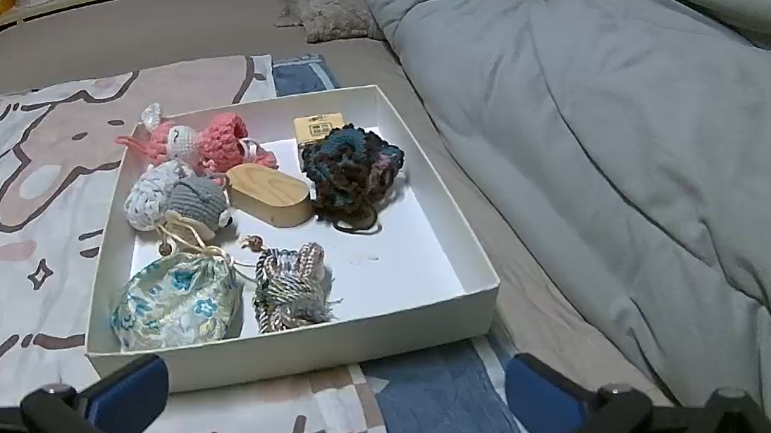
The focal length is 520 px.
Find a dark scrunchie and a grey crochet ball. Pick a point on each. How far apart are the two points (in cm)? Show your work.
Dark scrunchie: at (350, 162), depth ≈ 42.6 cm
Grey crochet ball: at (196, 198), depth ≈ 40.2 cm
Offset in the image plane ≈ 12.6 cm
Depth offset = 42.6 - 40.2 = 2.4 cm
Total distance = sqrt(offset in the image plane^2 + depth offset^2) = sqrt(12.6^2 + 2.4^2) = 12.8 cm
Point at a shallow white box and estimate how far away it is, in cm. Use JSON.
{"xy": [301, 353], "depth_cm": 31.1}
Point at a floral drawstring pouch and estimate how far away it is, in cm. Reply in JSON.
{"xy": [175, 303], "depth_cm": 34.4}
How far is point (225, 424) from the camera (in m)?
0.30
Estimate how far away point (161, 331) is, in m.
0.32
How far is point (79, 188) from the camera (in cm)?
50.1
